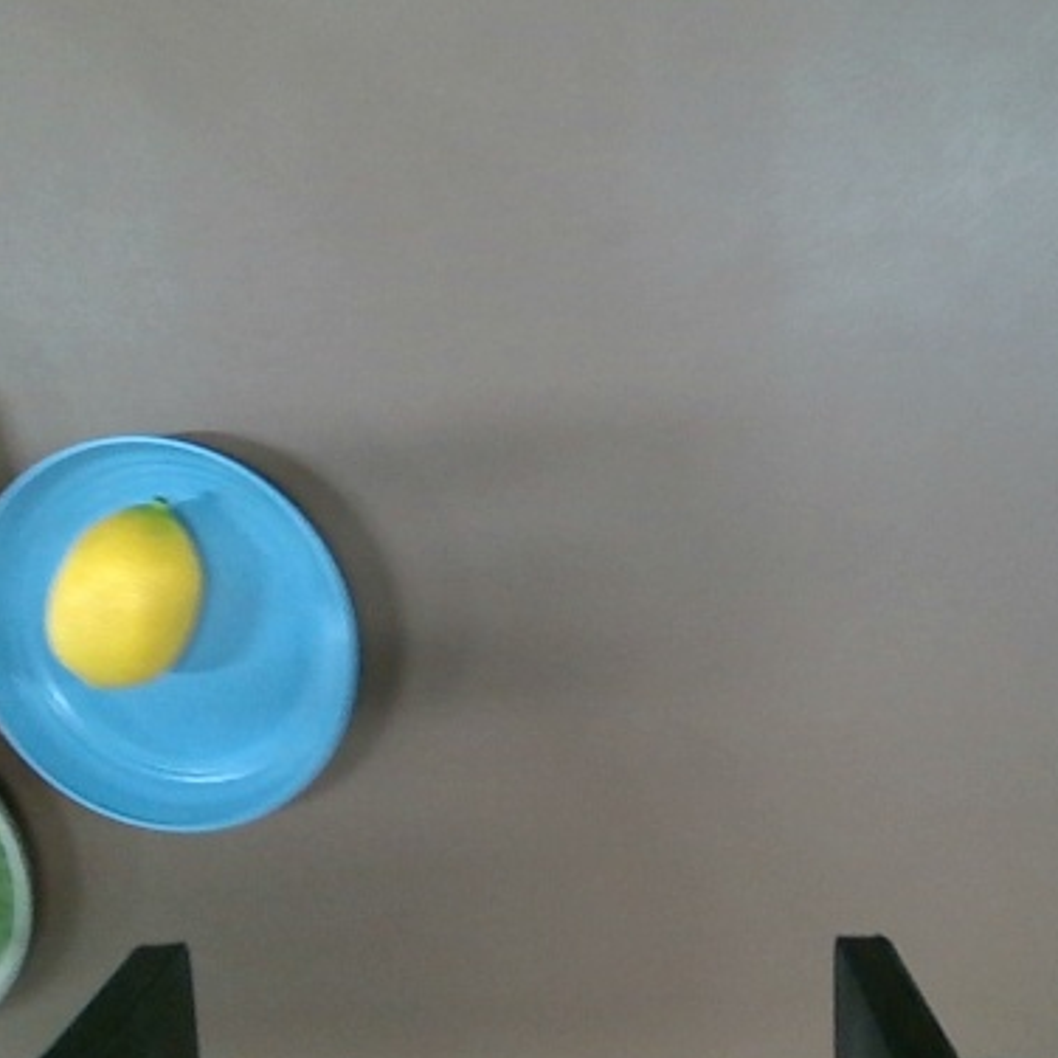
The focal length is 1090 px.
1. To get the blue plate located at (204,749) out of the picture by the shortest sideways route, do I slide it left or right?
left
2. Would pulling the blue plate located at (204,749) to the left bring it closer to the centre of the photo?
no
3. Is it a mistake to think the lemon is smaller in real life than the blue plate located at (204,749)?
no
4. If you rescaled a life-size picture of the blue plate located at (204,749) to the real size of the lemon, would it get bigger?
no
